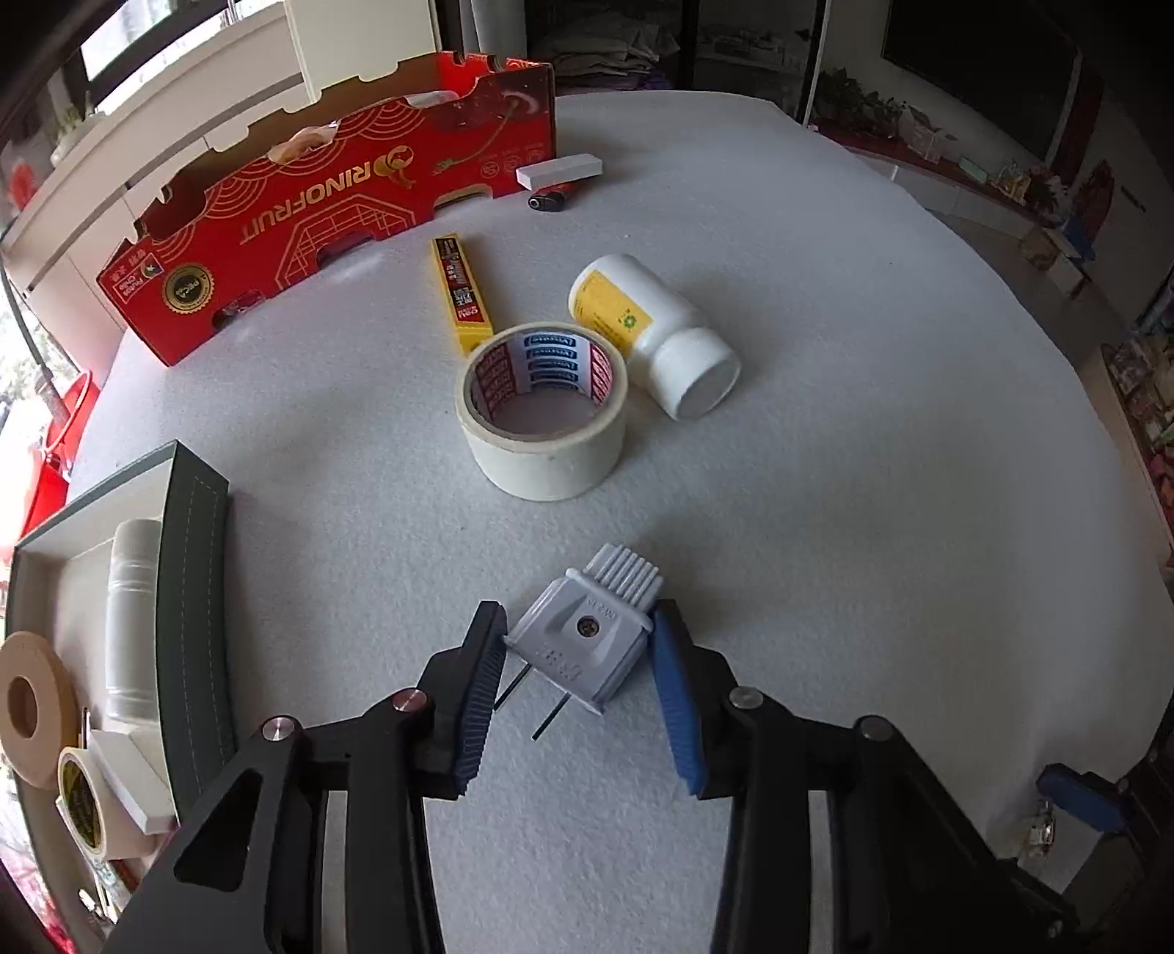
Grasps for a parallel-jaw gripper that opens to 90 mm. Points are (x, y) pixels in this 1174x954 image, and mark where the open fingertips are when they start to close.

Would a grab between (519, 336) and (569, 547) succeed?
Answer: Yes

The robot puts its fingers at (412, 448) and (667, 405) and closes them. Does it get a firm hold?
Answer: No

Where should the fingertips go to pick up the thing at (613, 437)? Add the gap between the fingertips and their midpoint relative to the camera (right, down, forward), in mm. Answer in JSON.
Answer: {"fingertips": [[451, 445], [640, 456]], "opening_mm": 62, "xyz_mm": [-11, -16, 144]}

